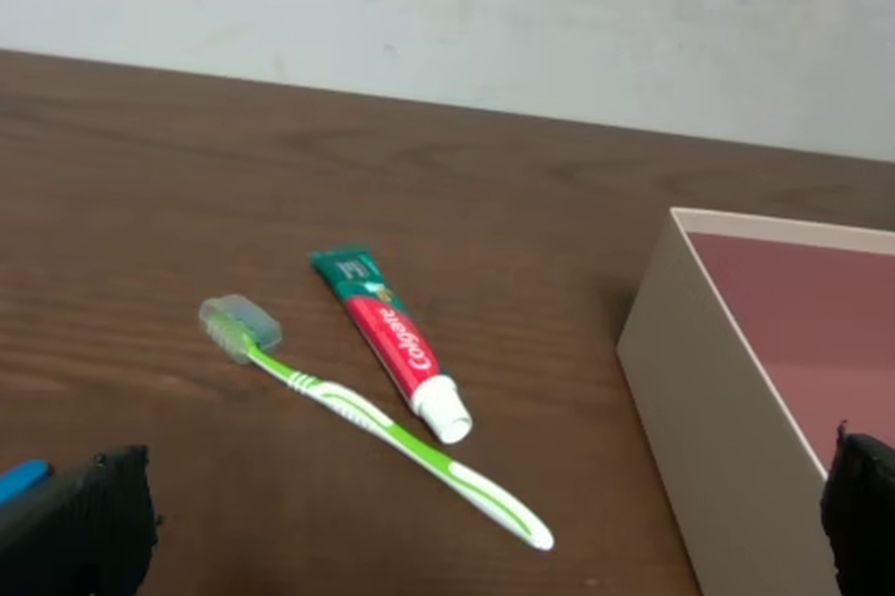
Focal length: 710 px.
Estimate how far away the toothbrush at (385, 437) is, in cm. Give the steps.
True size ≈ 18.6 cm
Endpoints: (206, 303), (534, 548)
Size in the image = √((534 - 206)² + (548 - 303)²) = 409 px
Distance = focal length × true size / size in the image = 710 × 18.6 / 409 = 32.3 cm
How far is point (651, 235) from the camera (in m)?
0.488
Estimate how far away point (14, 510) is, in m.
0.072
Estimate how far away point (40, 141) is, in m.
0.451
